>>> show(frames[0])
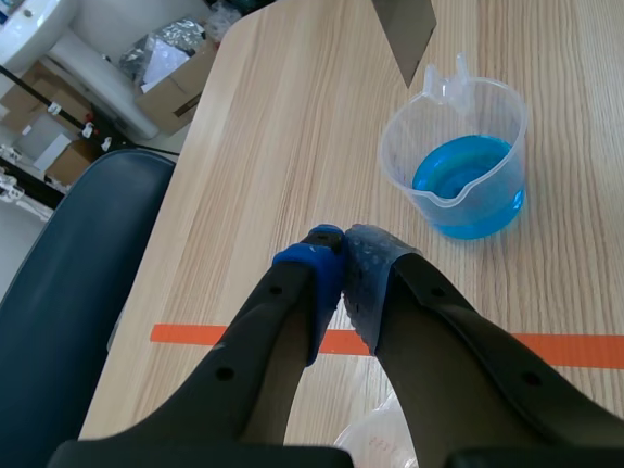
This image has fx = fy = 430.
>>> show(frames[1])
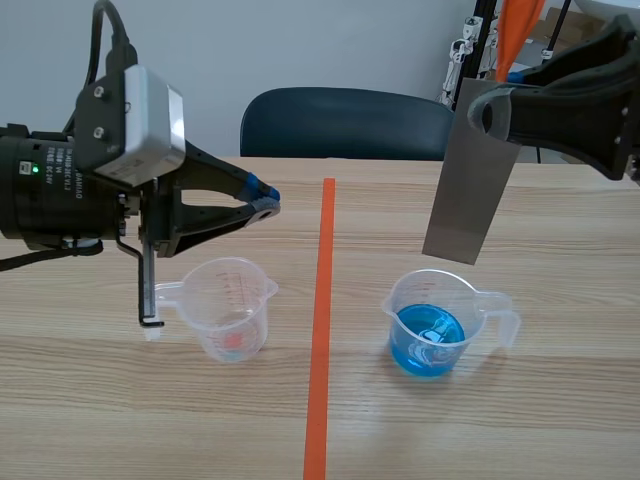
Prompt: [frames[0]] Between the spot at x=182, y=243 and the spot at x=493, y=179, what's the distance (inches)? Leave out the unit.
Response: 14.4

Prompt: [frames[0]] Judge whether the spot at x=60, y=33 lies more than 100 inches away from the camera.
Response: no

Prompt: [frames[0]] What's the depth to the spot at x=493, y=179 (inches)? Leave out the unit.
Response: 9.8

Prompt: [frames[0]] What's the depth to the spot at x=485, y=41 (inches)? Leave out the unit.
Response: 16.5

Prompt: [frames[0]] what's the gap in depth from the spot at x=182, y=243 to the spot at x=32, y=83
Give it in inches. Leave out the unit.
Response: 58.8

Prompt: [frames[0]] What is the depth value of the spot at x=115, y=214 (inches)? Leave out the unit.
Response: 22.4

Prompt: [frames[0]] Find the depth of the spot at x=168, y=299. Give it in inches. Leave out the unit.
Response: 18.5

